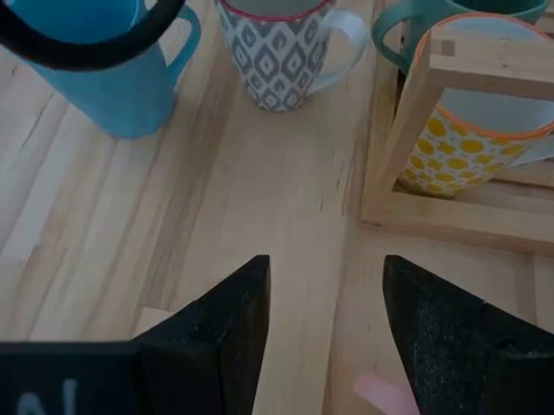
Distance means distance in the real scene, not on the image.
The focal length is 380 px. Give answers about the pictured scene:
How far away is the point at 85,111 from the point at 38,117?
0.082 metres

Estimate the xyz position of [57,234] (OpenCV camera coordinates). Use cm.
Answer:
(-16.8, 2.1, 29.5)

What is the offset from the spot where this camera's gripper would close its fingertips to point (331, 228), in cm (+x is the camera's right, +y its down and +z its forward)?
(2.5, -0.4, 17.3)

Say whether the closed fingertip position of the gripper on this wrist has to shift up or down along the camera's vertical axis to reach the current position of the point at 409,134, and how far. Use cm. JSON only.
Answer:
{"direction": "up", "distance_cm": 5.3}

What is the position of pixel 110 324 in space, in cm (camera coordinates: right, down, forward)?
(-11.6, 8.2, 26.6)

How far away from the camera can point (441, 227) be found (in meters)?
0.255

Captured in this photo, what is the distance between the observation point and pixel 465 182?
233mm

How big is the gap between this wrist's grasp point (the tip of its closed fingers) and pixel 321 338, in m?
0.161

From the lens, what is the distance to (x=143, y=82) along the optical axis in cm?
27.9

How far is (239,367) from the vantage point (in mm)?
71

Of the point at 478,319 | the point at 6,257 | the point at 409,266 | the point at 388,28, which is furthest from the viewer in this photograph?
the point at 6,257

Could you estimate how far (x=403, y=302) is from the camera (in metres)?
0.089

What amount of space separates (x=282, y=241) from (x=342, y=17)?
166 mm

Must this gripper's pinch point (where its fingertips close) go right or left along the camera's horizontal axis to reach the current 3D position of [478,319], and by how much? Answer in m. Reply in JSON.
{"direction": "right", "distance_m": 0.020}

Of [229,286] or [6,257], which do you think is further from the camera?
[6,257]

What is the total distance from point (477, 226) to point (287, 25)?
0.607ft

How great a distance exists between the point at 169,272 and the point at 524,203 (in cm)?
27.5

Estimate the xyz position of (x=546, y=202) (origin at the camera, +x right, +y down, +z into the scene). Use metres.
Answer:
(0.210, -0.004, 0.276)

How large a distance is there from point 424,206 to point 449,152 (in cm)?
6.0

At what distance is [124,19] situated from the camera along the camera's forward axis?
288 millimetres

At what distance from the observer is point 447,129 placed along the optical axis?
0.630 feet

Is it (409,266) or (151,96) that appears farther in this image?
(151,96)

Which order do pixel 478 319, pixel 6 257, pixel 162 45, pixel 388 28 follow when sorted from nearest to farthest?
pixel 478 319 < pixel 388 28 < pixel 6 257 < pixel 162 45

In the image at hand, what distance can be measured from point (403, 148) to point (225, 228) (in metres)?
0.156

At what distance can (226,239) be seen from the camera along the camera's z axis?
28.5 cm

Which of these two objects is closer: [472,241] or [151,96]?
[472,241]

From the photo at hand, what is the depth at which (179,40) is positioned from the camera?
0.364 metres
